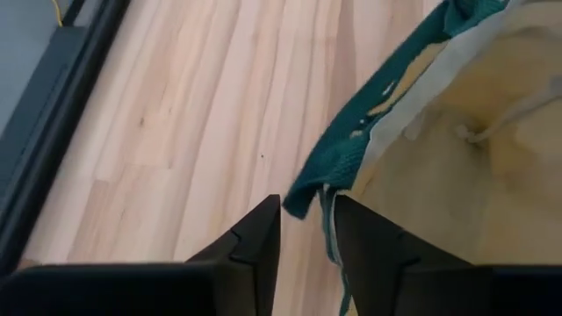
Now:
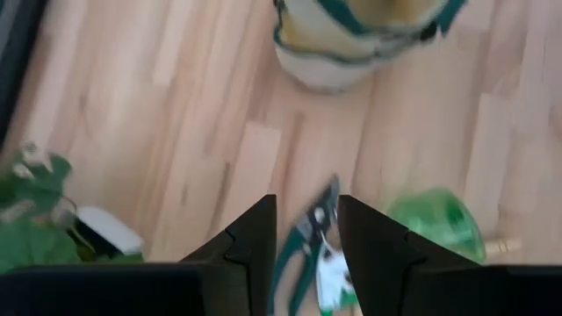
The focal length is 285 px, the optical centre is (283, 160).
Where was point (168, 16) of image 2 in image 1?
[183, 218]
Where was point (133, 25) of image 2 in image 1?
[139, 234]
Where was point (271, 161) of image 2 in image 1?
out of view
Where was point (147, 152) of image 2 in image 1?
out of view
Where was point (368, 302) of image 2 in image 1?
on the gripper
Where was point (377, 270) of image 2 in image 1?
on the gripper
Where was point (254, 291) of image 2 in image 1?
on the gripper
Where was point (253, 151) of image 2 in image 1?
out of view
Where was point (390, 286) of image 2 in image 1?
on the gripper
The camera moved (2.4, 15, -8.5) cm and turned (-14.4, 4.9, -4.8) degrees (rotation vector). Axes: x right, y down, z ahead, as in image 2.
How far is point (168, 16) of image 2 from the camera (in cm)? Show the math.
Match in image 1: (183, 218)
Lens distortion: small
Without the rotation = (183, 218) rotated by (14.4, -4.9, 4.8) degrees = (155, 137)
Disparity in y = 137 − 16 = 121 px
Pixels from centre = 137 − 160 = -23 px
Depth = (focal length × move down − pixels from centre × move ahead) ÷ disparity = (285 × 15 − (-23) × (-8.5)) ÷ 121 = (4275 − 195.5) ÷ 121 = 4079.5 ÷ 121 = 33.7 cm
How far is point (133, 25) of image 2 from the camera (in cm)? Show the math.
Match in image 1: (139, 234)
Lens distortion: small
Without the rotation = (139, 234) rotated by (14.4, -4.9, 4.8) degrees = (109, 149)
Disparity in y = 149 − 25 = 124 px
Pixels from centre = 149 − 160 = -11 px
Depth = (focal length × move down − pixels from centre × move ahead) ÷ disparity = (285 × 15 − (-11) × (-8.5)) ÷ 124 = (4275 − 93.5) ÷ 124 = 4181.5 ÷ 124 = 33.7 cm
